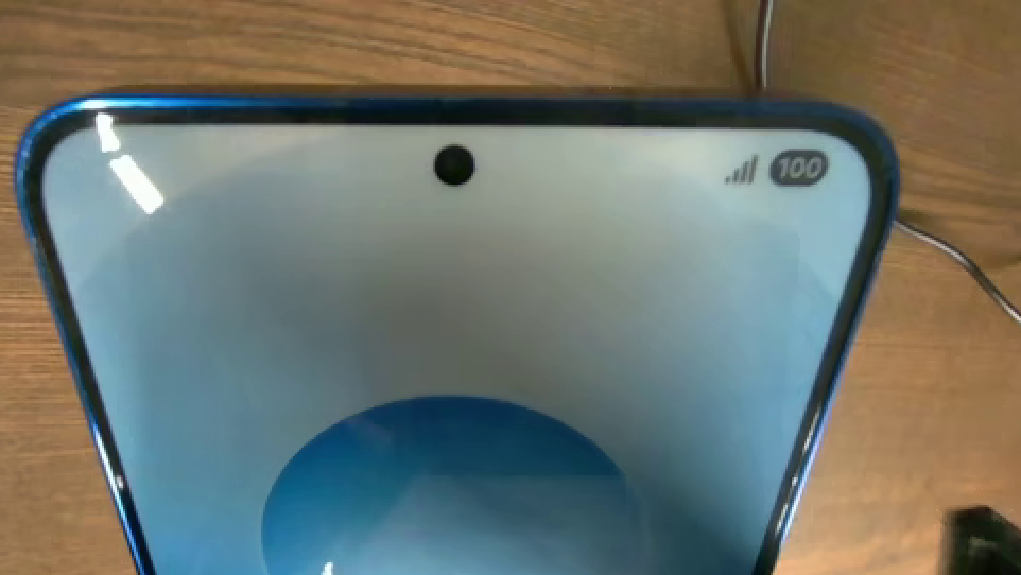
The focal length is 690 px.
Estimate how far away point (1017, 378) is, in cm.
46.4
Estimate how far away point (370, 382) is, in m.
0.070
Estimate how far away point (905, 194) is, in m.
0.336
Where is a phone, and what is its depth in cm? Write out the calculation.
Pixel: (455, 321)
Opposite edges: (92, 429), (820, 429)
Size in the image = 820 - 92 = 728 px
Physical size ≈ 7.7 cm
Distance from the camera = focal length × physical size / size in the image = 690 × 7.7 / 728 = 7.3 cm
